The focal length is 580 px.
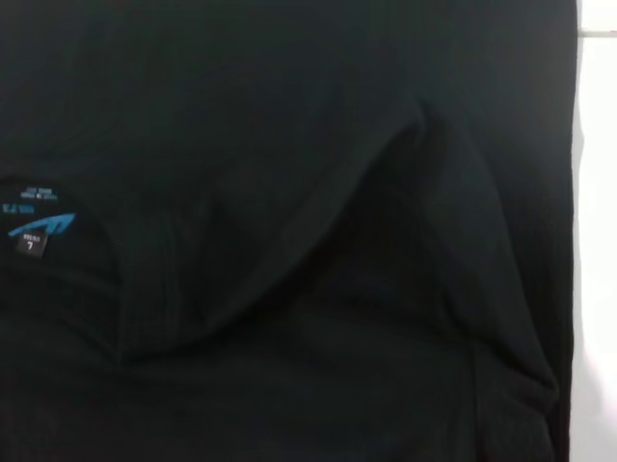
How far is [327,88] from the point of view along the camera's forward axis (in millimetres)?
304

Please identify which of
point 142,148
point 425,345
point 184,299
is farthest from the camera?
point 142,148

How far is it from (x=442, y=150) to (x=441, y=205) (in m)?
0.029

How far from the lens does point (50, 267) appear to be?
11.51 inches

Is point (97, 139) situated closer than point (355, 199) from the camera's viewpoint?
No

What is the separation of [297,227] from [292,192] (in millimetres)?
22

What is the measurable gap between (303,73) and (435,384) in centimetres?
17.7

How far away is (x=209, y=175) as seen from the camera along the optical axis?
0.971 feet

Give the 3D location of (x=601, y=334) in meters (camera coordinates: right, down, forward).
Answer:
(0.104, 0.037, 0.213)

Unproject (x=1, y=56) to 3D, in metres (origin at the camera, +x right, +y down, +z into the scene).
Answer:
(-0.207, -0.117, 0.389)

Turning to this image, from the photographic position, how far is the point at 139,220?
0.293 m

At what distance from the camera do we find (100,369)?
25.8cm

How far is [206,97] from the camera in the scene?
323mm

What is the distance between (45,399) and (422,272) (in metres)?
0.172

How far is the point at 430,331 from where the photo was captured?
0.233 metres

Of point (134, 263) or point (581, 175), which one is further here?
point (134, 263)

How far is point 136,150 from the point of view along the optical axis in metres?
0.317

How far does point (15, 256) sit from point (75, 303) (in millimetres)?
51

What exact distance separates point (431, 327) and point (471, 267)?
1.15 inches

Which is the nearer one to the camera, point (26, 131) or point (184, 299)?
point (184, 299)

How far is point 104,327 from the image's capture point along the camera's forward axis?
0.268 meters

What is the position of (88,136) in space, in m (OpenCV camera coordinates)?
(-0.127, -0.054, 0.331)

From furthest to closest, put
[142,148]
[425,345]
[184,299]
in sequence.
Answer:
[142,148]
[184,299]
[425,345]
